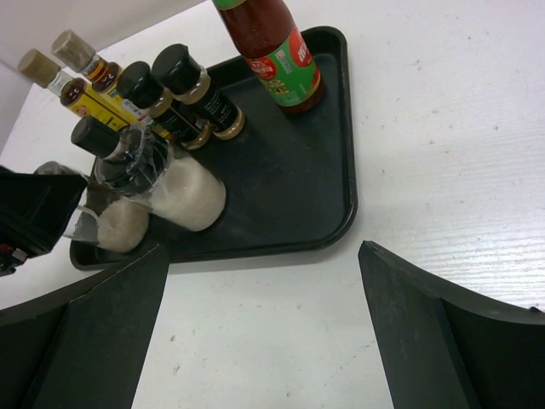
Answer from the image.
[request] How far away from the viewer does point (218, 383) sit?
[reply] ~0.274 m
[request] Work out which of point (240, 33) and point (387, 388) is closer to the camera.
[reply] point (387, 388)
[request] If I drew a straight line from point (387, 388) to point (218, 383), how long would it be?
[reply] ~0.135 m
